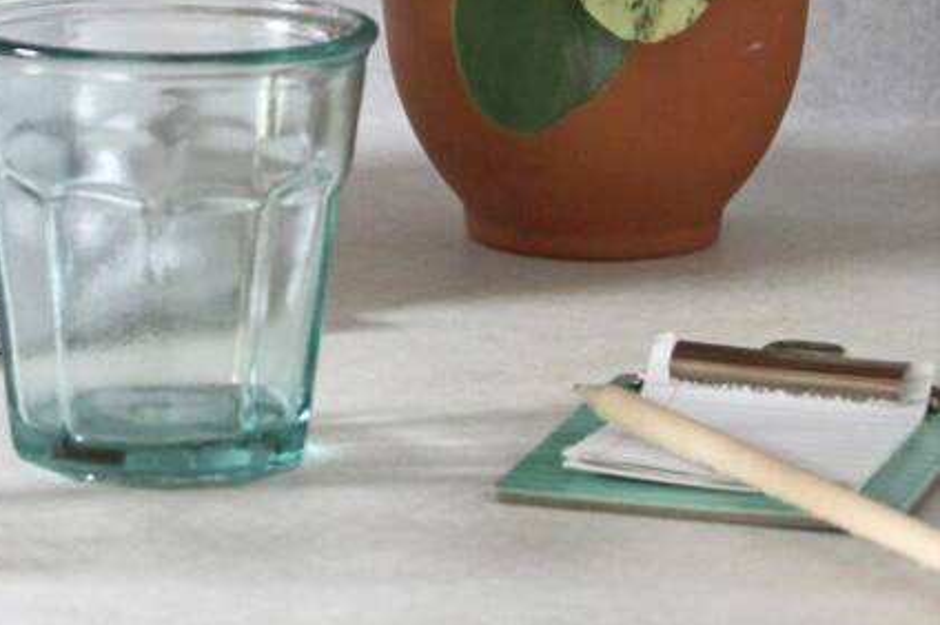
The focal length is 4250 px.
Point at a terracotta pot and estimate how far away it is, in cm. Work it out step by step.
Pixel: (617, 134)
Opposite edges: (404, 107), (781, 116)
Span in pixels = √((781 - 404)² + (116 - 107)²) = 377 px
True span ≈ 9.7 cm
Depth = focal length · true span / span in pixels = 4250 · 9.7 / 377 = 109.4 cm
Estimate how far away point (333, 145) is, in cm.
90.7
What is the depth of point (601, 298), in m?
1.060
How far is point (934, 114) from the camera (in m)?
1.289
